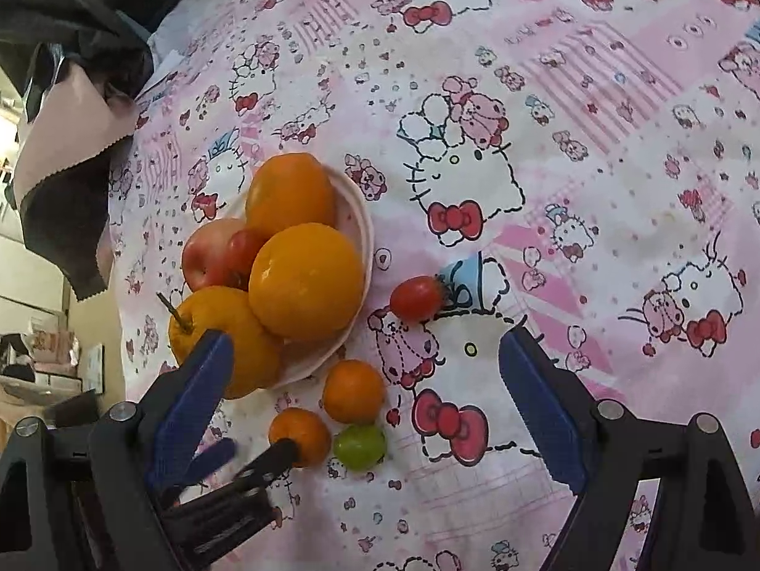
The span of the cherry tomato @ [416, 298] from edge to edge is 4 cm.
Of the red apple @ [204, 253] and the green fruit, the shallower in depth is the green fruit.
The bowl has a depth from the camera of 27 cm.
